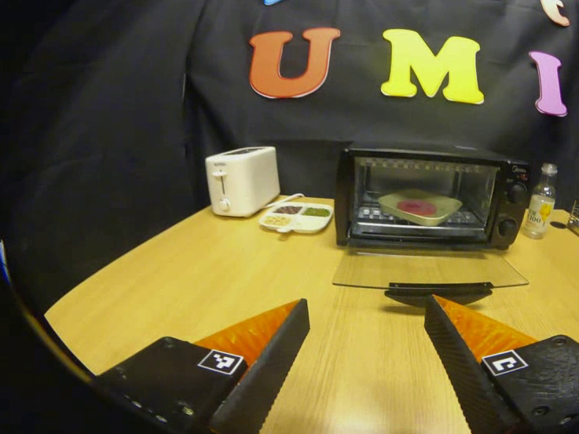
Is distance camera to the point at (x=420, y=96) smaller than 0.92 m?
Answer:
Yes
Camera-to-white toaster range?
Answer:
0.578 m
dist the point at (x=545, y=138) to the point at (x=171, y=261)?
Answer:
1.108 m
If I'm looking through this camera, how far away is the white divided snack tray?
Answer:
0.568 m
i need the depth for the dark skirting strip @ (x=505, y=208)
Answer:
This image doesn't seem to have a dark skirting strip in it.
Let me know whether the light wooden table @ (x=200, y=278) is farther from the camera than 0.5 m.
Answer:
No
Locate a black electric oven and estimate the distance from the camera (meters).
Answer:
(x=430, y=195), 0.492 m
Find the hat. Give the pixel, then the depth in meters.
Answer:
This photo doesn't show any hat.
